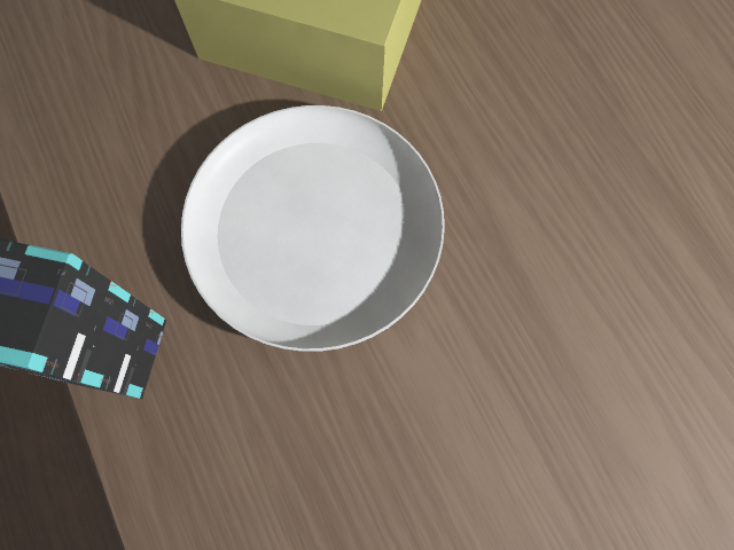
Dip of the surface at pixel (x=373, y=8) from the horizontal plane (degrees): 0°
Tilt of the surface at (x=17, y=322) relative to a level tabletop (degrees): 0°
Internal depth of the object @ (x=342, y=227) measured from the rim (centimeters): 1.6 centimeters
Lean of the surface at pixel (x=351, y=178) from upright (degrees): 90°
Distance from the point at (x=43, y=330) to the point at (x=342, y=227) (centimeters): 19.0 centimeters
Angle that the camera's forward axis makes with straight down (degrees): 17°
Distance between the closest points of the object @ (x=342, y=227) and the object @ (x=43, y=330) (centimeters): 2.6 centimeters
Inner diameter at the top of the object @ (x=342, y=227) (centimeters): 15.6 centimeters
